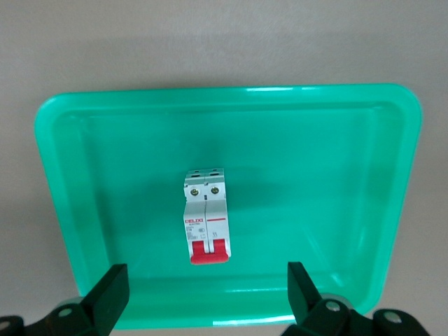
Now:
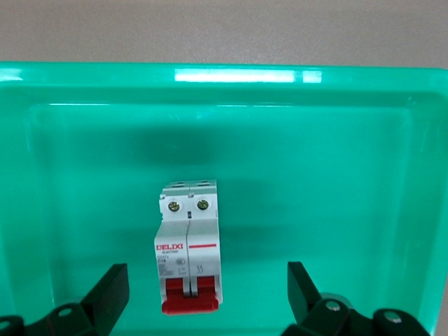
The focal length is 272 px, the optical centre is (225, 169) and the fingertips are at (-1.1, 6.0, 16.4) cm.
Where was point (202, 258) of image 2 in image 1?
[216, 228]
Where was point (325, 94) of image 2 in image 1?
[306, 104]
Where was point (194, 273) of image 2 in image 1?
[211, 237]
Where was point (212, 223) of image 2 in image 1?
[222, 203]
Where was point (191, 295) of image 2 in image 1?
[209, 251]
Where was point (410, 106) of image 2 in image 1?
[373, 108]
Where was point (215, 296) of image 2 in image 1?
[226, 252]
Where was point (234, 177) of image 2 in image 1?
[237, 165]
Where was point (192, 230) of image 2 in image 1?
[208, 208]
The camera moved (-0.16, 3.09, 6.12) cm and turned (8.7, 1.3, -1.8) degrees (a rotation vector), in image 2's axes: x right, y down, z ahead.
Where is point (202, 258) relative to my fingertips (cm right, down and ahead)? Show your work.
In image 1: (216, 228)
Lens distortion: small, but the shift is too small to rely on once the turn is undone
Estimated depth: about 15.2 cm
Right of the camera = (x - centre x) * depth / focal length = (202 - 225) * 15.2 / 272 = -1.3 cm
Down from the camera = (y - centre y) * depth / focal length = (258 - 169) * 15.2 / 272 = 5.0 cm
Offset = (right, down, depth) - fingertips = (-1.3, 5.0, 15.2) - (-1.1, 6.0, 16.4) = (-0.2, -1.0, -1.2) cm
Between the fingers? maybe
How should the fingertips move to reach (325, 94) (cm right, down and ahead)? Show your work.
In image 1: (306, 104)
Lens distortion: small
Without the rotation = (306, 104) rotated by (-8.7, -1.3, 1.8) degrees = (299, 149)
Disparity in y = 149 - 94 = 55 px
Pixels from centre = 149 - 169 = -20 px
Depth = (focal length * move down - pixels from centre * move ahead) / disparity = (272 * 3.09 - (-20) * 6.12) / 55 = (840.48 - (-122.4)) / 55 = 962.88 / 55 = 17.5 cm
Right of the camera = (x - centre x) * depth / focal length = (325 - 225) * 17.5 / 272 = 6.4 cm
Down from the camera = (y - centre y) * depth / focal length = (94 - 169) * 17.5 / 272 = -4.8 cm
Offset = (right, down, depth) - fingertips = (6.4, -4.8, 17.5) - (-1.1, 6.0, 16.4) = (7.5, -10.8, 1.1) cm
Between the fingers? no
